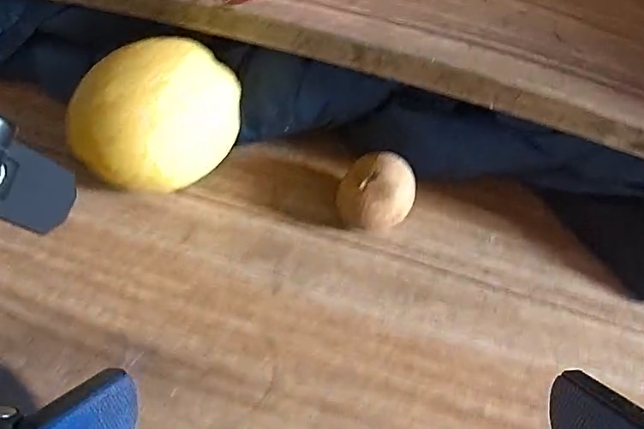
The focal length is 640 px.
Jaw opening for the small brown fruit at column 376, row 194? 2.7 centimetres
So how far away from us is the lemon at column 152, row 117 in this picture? 20.1 centimetres
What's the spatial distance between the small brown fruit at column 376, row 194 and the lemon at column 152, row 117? 7.9 centimetres
